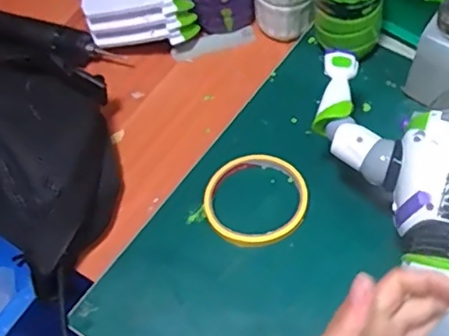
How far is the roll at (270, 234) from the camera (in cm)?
49.5
